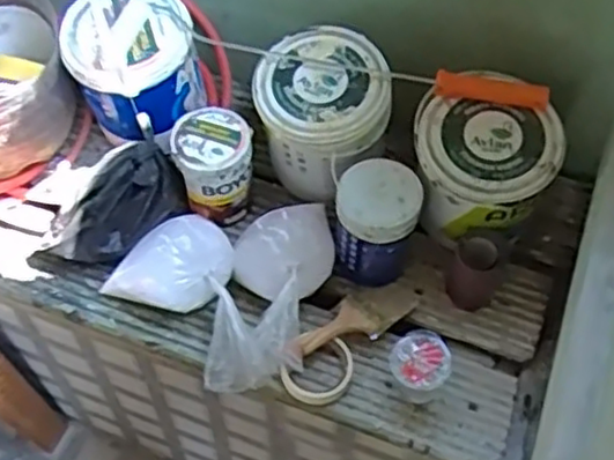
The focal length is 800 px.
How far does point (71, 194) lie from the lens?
120.8cm

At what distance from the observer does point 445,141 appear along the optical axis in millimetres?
1035

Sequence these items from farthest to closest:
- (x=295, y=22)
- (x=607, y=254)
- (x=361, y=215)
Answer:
(x=295, y=22) > (x=361, y=215) > (x=607, y=254)

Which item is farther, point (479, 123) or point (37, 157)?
point (37, 157)

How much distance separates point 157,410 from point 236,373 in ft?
1.128

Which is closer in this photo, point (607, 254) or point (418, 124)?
point (607, 254)

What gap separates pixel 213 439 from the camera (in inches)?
53.54

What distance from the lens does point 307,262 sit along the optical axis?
106.9 cm

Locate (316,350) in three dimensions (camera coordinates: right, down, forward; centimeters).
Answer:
(1.2, 16.2, 107.8)

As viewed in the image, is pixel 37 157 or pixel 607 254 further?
pixel 37 157

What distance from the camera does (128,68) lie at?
1073 mm

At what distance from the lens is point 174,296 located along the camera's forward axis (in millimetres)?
1070

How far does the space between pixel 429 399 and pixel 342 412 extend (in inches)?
4.70

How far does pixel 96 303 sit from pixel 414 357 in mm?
449

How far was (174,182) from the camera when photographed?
1135 millimetres

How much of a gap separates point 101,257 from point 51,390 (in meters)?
0.455

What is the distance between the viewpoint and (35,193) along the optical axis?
1199 millimetres

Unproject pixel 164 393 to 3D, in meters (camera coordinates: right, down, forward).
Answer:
(-0.222, 0.255, 1.249)

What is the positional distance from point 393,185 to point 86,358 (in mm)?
551

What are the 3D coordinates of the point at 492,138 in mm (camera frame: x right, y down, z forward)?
(236, -117, 1026)

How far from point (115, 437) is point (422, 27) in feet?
3.151

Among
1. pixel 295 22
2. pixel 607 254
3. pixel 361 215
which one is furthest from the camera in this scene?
pixel 295 22

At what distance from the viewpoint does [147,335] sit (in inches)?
43.78
